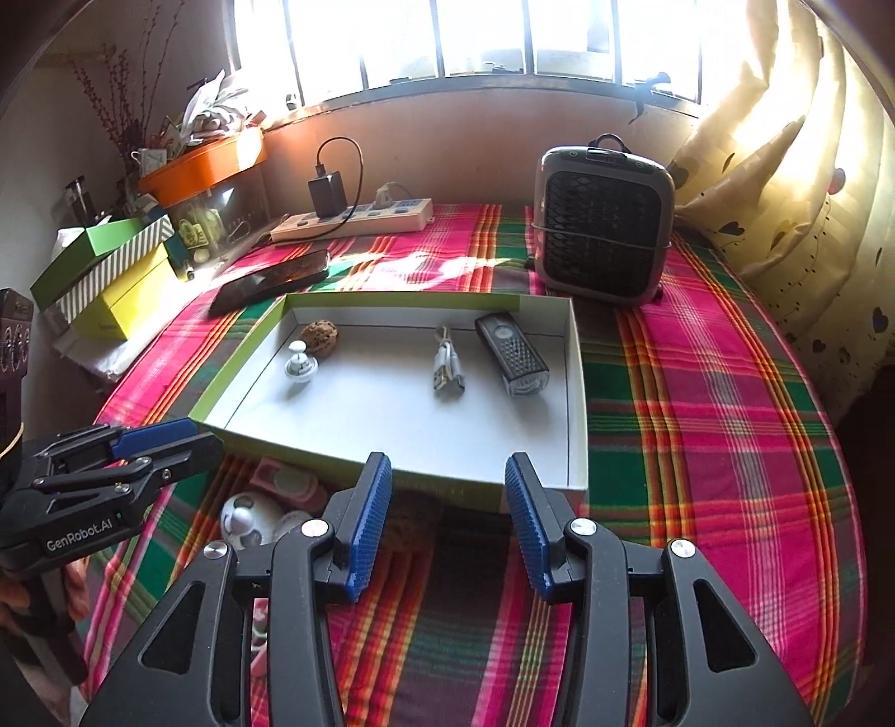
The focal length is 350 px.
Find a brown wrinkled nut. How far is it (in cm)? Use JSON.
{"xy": [321, 336], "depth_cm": 24.6}
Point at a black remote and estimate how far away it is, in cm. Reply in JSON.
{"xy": [523, 369], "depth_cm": 20.1}
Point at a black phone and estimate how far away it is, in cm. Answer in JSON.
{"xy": [302, 271], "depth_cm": 36.0}
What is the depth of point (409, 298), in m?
0.256
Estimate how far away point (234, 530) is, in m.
0.144
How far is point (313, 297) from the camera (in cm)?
27.3
